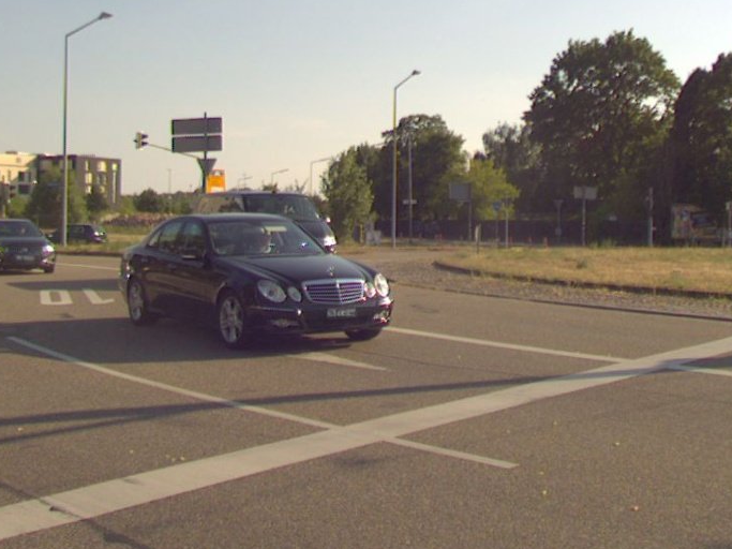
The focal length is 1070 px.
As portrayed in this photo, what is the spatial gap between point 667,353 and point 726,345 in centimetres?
99

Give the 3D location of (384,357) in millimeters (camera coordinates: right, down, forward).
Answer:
(181, 791, 10685)

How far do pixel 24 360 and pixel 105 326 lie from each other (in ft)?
10.4

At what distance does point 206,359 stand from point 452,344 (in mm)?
2786

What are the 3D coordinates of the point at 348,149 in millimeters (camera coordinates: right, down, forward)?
(-1155, -8152, 71424)

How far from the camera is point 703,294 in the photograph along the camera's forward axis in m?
17.0

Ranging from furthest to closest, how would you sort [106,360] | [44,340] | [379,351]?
[44,340] → [379,351] → [106,360]

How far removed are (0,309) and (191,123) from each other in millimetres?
22325

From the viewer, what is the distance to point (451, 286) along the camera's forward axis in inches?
798

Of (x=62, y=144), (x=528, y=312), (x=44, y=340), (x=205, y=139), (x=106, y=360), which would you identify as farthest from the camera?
(x=62, y=144)

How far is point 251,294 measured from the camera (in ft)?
38.2

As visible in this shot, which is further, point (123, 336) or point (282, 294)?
point (123, 336)

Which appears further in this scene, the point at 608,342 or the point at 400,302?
the point at 400,302

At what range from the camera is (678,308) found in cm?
1546

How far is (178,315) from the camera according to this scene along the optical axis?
40.6 feet

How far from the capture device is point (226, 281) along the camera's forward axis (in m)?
11.6

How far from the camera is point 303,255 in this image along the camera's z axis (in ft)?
41.5

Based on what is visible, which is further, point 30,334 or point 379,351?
point 30,334

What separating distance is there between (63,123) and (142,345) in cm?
3850

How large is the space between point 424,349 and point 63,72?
4022 centimetres

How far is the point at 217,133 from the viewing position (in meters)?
37.7

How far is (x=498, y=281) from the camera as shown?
2118 cm

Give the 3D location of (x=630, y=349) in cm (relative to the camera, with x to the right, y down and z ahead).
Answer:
(281, 76, 1145)
